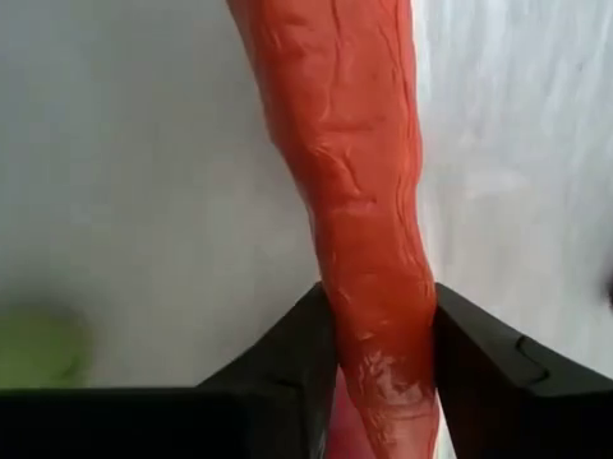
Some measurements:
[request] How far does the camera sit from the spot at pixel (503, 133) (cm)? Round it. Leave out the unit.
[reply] 14
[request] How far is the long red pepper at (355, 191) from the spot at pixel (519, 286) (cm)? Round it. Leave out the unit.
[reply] 12
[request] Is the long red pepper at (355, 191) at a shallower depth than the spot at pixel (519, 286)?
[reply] yes
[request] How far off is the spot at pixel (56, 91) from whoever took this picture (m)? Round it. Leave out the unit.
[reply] 0.14
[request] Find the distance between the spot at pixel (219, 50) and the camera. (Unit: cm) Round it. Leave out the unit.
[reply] 13
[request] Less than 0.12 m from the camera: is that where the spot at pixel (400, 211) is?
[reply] yes
